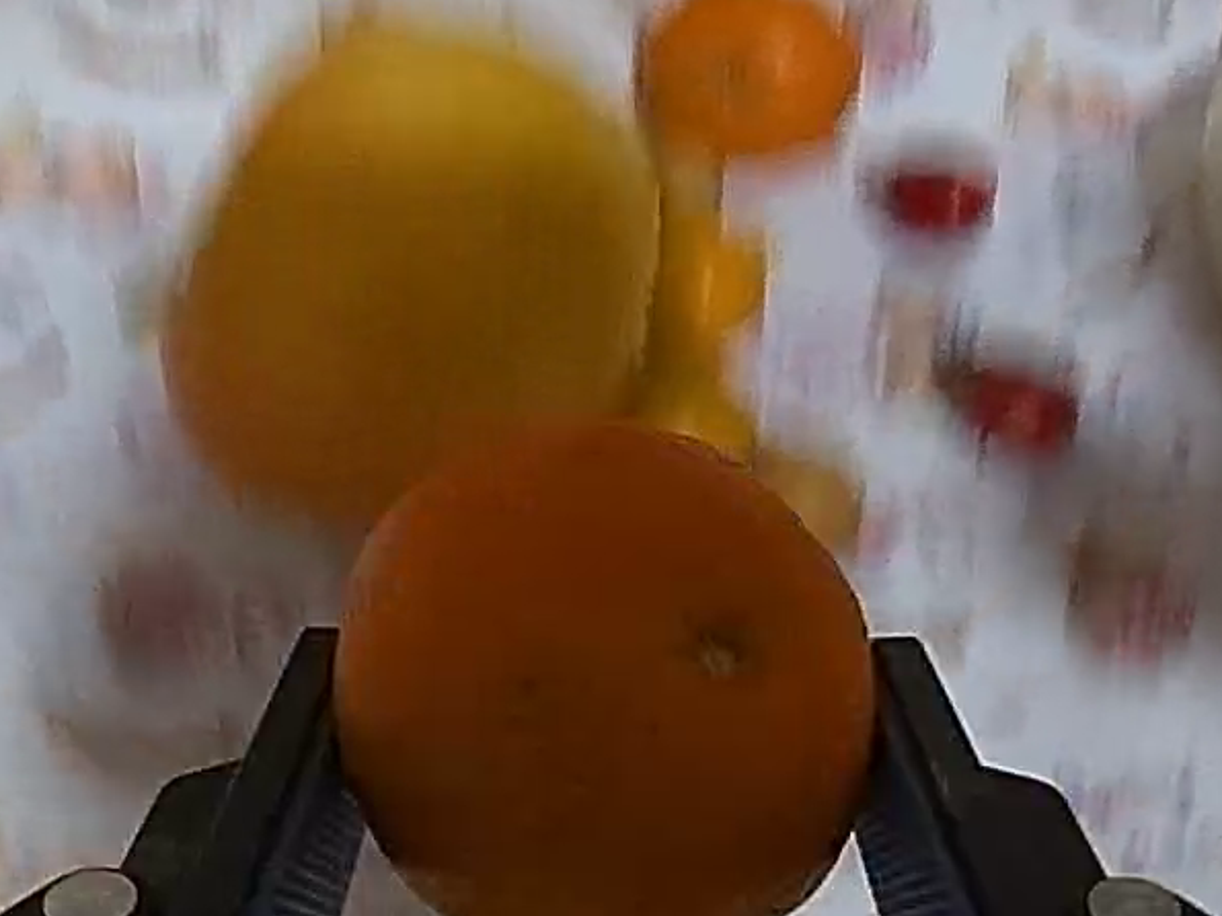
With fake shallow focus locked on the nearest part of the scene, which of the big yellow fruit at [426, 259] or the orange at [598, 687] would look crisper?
The orange.
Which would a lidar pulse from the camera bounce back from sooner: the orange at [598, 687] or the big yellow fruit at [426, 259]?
The orange.
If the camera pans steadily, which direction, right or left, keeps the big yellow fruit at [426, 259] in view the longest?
Left.
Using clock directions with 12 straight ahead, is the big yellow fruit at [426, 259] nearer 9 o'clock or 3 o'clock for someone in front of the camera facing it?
3 o'clock.
